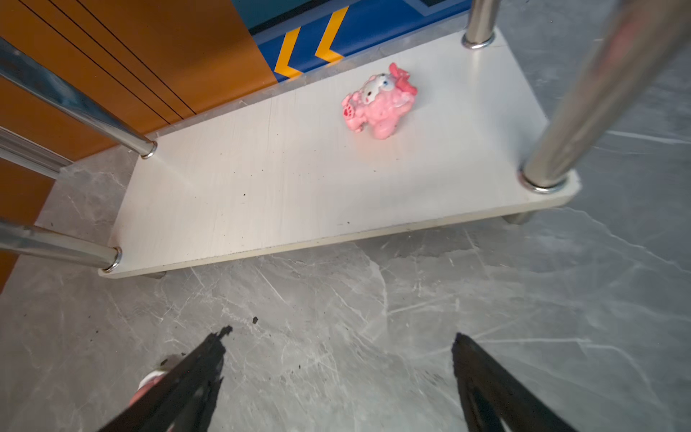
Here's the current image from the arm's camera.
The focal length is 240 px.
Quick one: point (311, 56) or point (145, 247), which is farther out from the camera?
point (311, 56)
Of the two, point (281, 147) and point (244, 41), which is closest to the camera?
point (281, 147)
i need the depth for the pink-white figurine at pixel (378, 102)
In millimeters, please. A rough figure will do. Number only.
212
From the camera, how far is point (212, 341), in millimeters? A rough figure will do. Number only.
88
